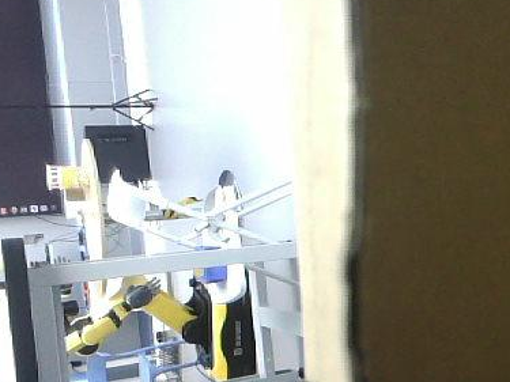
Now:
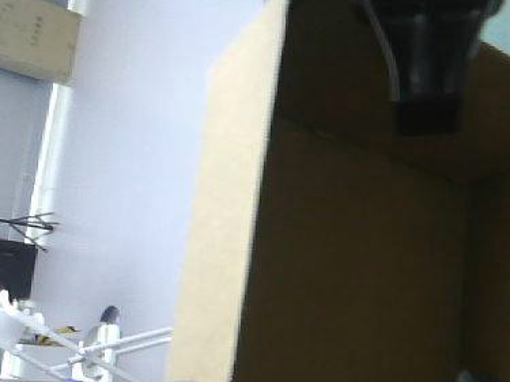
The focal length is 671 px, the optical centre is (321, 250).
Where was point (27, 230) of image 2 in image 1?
[131, 111]
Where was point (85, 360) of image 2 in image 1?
[210, 226]
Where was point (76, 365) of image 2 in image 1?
[204, 231]
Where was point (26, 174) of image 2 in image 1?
[115, 55]
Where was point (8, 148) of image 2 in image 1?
[91, 31]
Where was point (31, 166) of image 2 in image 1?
[117, 45]
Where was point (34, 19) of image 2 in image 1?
out of view
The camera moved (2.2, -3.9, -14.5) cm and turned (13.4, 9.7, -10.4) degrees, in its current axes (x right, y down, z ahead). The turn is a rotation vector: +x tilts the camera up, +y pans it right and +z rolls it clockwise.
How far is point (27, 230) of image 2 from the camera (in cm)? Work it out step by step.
Same point in image 1: (131, 111)
Lens distortion: small
Without the rotation = (131, 111) rotated by (-13.4, -9.7, 10.4) degrees = (24, 222)
Parallax in y = 222 - 230 = -8 px, too small to triangulate
Depth by eye: about 485.1 cm
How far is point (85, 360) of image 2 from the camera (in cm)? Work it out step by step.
Same point in image 1: (210, 226)
Lens distortion: small
Without the rotation = (210, 226) rotated by (-13.4, -9.7, 10.4) degrees = (78, 355)
Parallax in x = 78 - 85 = -7 px, too small to triangulate
Depth by eye: about 255.0 cm
